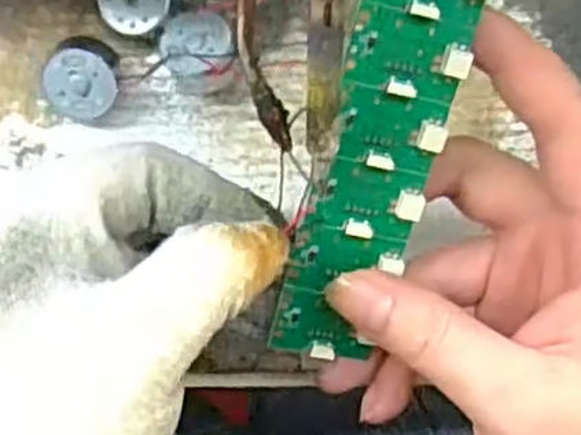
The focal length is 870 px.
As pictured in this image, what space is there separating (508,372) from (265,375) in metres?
0.107

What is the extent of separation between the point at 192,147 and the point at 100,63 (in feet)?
0.135

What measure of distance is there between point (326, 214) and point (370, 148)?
22 millimetres

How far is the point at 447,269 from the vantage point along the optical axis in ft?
0.860

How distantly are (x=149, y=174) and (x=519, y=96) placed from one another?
97 millimetres

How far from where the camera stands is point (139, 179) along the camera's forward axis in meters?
0.226

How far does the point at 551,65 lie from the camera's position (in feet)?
0.724

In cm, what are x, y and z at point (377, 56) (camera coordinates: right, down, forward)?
(2.2, -4.0, 22.3)

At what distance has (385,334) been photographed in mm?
234

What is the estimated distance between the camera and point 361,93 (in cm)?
22.7

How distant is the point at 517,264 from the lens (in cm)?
25.3

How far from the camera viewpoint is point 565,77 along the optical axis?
0.221 meters

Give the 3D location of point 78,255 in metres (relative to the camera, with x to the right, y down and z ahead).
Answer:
(-0.051, 0.010, 0.215)

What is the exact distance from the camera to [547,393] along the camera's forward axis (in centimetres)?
21.7

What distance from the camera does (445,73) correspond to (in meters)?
0.222

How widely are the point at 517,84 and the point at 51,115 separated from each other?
160mm

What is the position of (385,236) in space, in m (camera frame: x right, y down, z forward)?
(0.026, 0.006, 0.241)

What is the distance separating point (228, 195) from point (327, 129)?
0.035 m
